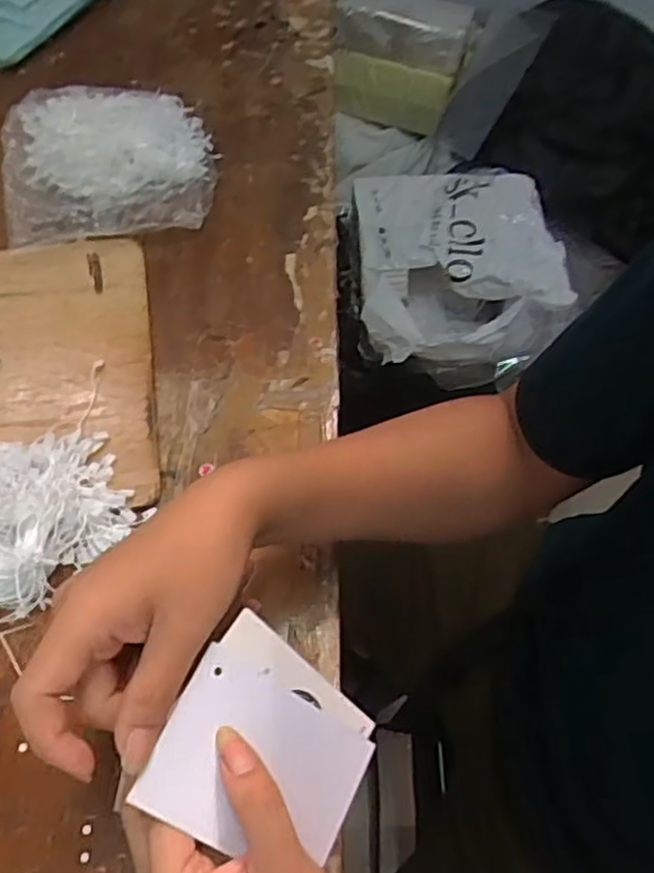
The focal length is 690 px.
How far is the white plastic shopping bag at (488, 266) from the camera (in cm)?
96.2
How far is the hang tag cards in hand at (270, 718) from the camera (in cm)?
31.7
